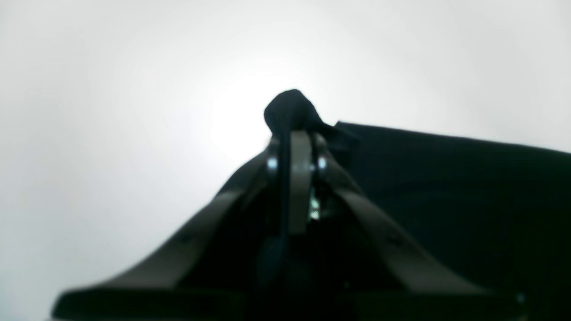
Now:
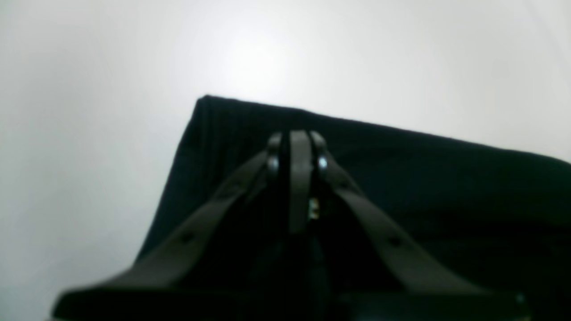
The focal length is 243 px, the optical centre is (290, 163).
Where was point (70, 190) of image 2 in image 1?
out of view
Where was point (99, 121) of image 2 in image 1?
out of view
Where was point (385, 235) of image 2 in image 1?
on the gripper
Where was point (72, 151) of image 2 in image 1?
out of view
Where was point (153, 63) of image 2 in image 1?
out of view
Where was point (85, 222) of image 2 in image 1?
out of view
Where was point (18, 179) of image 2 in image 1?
out of view
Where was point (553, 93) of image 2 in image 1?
out of view
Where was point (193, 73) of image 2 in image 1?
out of view
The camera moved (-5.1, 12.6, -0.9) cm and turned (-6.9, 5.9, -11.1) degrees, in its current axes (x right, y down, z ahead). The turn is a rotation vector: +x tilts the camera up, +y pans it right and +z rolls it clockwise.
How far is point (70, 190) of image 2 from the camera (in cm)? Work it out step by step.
Match in image 1: out of view, so can't triangulate
Estimated depth ≈ 12.7 cm
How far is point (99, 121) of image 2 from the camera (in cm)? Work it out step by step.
Match in image 1: out of view, so can't triangulate
Estimated depth ≈ 13.2 cm
